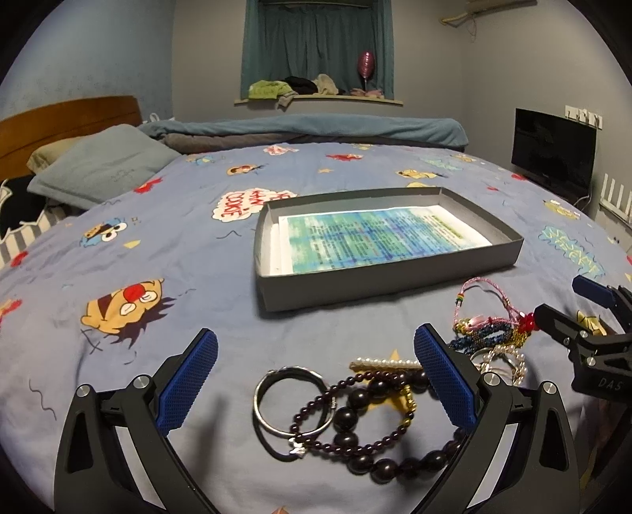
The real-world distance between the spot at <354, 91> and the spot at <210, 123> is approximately 1911 mm.
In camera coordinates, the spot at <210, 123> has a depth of 1045 mm.
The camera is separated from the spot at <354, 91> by 2203 mm.
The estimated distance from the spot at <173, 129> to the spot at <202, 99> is 1204 mm.
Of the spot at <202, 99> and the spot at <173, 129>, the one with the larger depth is the spot at <202, 99>.
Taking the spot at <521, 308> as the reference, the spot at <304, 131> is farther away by 905 mm.
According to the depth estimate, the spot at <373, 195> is 354 mm from the camera.
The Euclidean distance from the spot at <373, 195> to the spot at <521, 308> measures 261 mm.
